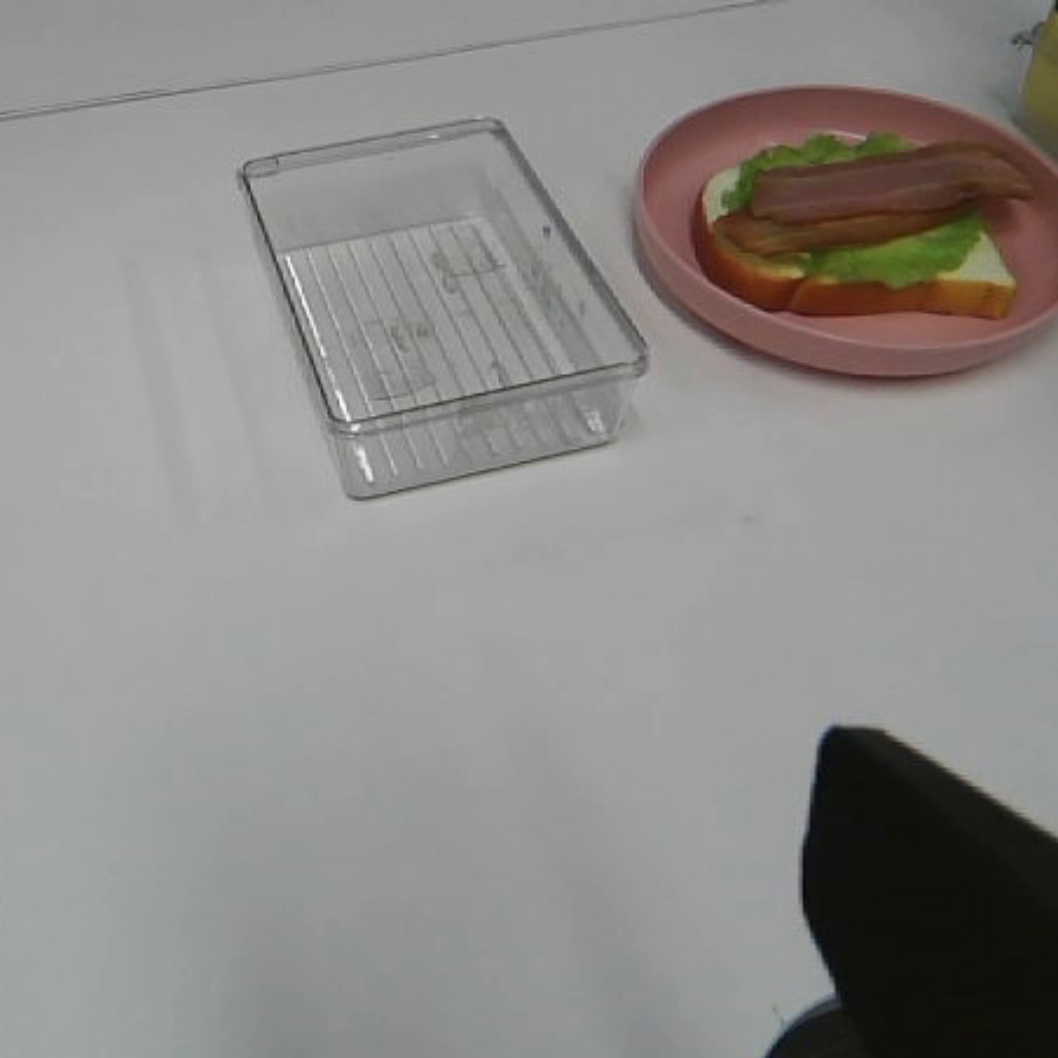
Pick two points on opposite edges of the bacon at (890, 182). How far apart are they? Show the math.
Physical span ~ 13.3 cm
Edge pixels: (751, 201), (1015, 166)
Span in the image = sqrt((1015 - 751)**2 + (201 - 166)**2) = 266 px
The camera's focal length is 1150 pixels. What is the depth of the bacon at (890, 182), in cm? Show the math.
Depth = focal length * physical span / span in the image = 1150 * 13.3 / 266 = 57.5 cm
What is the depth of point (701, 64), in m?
0.700
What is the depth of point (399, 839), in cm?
37.8
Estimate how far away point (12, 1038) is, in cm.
33.9
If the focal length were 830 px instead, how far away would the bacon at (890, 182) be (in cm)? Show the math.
Depth = focal length * physical span / span in the image = 830 * 13.3 / 266 = 41.5 cm
